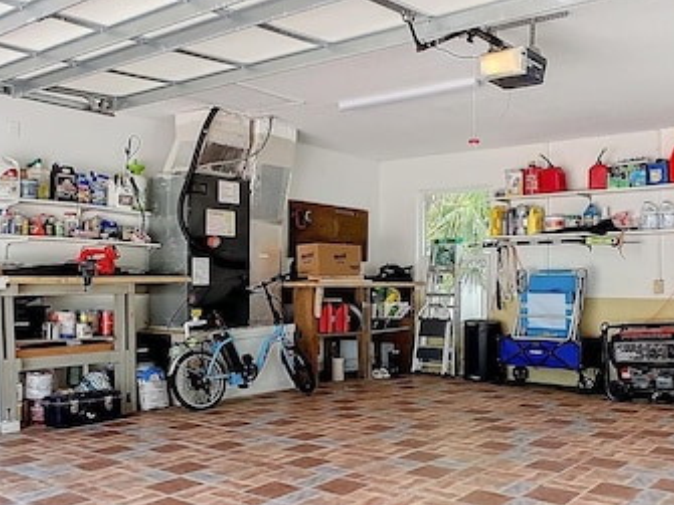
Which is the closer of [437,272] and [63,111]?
[63,111]

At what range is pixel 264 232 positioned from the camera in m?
8.07

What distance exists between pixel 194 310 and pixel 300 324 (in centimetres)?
149

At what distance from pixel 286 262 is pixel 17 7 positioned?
14.3 feet

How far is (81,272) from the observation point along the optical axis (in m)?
6.29

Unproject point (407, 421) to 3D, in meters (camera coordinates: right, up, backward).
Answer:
(0.60, -1.42, -5.99)

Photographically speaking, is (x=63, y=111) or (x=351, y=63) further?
(x=63, y=111)

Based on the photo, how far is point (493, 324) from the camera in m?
8.35

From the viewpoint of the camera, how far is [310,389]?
25.1 feet

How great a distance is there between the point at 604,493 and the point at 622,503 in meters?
0.19

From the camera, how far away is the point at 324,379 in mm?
8596

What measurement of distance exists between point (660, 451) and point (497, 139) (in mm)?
4422

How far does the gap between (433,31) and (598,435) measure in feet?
10.6

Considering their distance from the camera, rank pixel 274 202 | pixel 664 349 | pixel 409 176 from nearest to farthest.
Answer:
pixel 664 349, pixel 274 202, pixel 409 176

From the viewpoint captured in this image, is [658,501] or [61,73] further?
[61,73]

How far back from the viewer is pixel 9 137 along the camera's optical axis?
6618 millimetres

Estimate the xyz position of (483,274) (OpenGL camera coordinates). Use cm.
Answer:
(186, -28, -889)

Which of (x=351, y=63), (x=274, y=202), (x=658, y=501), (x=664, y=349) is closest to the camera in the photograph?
(x=658, y=501)

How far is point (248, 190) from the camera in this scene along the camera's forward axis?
7662 mm

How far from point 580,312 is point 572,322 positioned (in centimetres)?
24

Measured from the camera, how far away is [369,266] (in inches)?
388

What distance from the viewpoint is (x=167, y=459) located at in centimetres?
484

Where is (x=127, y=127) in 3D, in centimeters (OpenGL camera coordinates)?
(-198, 119, -736)
